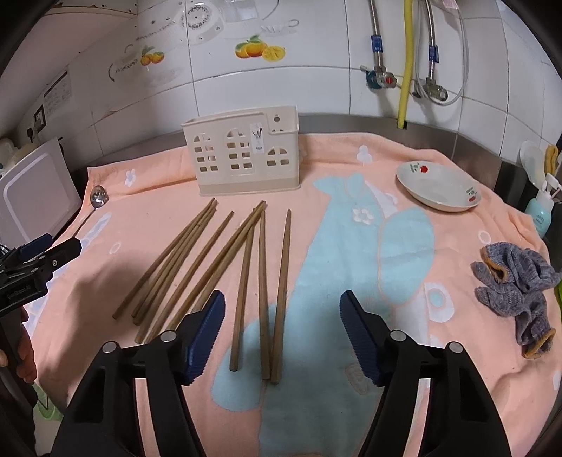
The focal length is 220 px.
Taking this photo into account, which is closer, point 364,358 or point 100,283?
point 364,358

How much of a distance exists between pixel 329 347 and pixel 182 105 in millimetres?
514

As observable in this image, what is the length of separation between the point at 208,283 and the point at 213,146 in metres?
0.23

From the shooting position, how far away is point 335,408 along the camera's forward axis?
0.412 ft

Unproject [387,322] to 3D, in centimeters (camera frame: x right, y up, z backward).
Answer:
(10.2, -8.0, -17.7)

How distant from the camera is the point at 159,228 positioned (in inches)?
12.56

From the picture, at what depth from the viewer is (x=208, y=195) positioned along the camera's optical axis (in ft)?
1.26

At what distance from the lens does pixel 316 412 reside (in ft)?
0.41

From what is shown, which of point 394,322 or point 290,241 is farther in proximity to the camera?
point 290,241

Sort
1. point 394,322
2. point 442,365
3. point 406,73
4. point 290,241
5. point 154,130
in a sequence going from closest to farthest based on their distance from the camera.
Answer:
point 442,365
point 394,322
point 290,241
point 406,73
point 154,130

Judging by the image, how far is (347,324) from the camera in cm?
9.9

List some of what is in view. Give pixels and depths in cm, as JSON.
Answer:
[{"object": "chopsticks", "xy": [246, 278], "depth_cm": 23.2}]

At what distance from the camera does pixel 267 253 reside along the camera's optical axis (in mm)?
263

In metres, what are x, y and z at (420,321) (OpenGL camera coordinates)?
(0.139, -0.082, -0.171)

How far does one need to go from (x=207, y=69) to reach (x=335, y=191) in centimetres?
36.9

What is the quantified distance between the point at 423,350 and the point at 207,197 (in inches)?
15.52

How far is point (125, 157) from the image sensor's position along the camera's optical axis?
41.8cm

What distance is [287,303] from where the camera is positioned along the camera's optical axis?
0.677 ft
